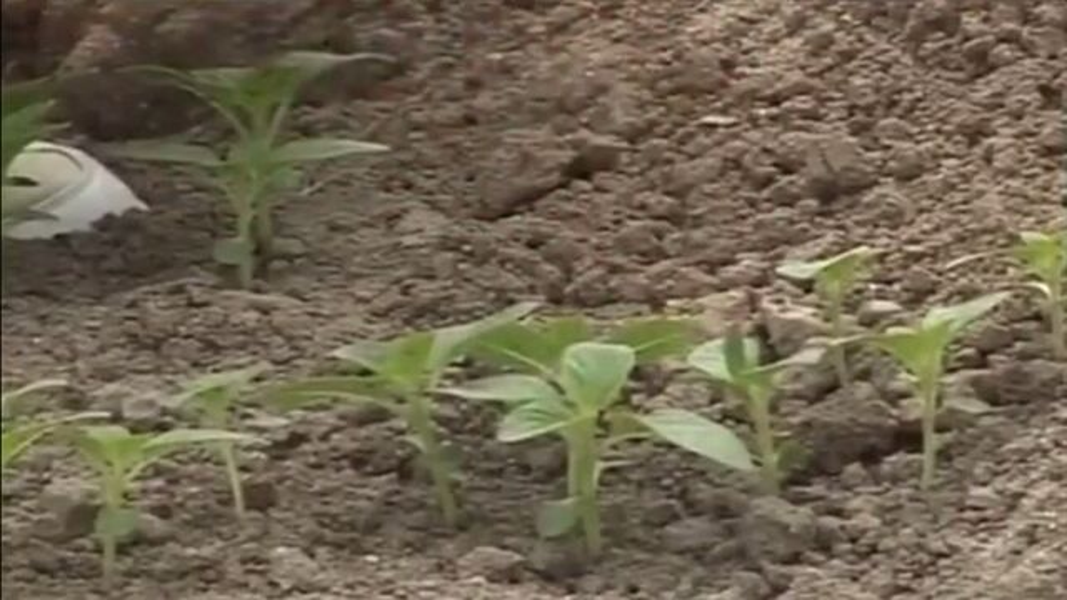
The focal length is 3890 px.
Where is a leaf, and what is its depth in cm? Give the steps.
Pixel: (324, 392)
Opposite edges: (259, 395), (380, 390)
Size in pixels = √((380 − 259)² + (395 − 390)²) = 121 px
Actual size ≈ 5.3 cm
Distance from the camera = focal length × actual size ÷ size in pixels = 3890 × 5.3 ÷ 121 = 170.4 cm
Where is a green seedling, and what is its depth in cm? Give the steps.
Pixel: (592, 427)
Opposite edges: (445, 390), (749, 467)
Size in pixels = √((749 − 445)² + (467 − 390)²) = 314 px
Actual size ≈ 13.9 cm
Distance from the camera = focal length × actual size ÷ size in pixels = 3890 × 13.9 ÷ 314 = 172.2 cm
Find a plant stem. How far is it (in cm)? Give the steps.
Pixel: (586, 484)
Opposite edges: (582, 422), (592, 557)
Size in pixels = √((592 − 582)² + (557 − 422)²) = 135 px
Actual size ≈ 6.0 cm
Distance from the camera = focal length × actual size ÷ size in pixels = 3890 × 6.0 ÷ 135 = 172.9 cm
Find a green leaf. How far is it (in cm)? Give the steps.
Pixel: (507, 389)
Opposite edges: (440, 390), (557, 392)
Size in pixels = √((557 − 440)² + (392 − 390)²) = 117 px
Actual size ≈ 5.2 cm
Distance from the camera = focal length × actual size ÷ size in pixels = 3890 × 5.2 ÷ 117 = 172.9 cm
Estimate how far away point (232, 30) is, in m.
1.745
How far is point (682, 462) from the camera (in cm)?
179.1
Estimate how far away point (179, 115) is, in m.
1.780
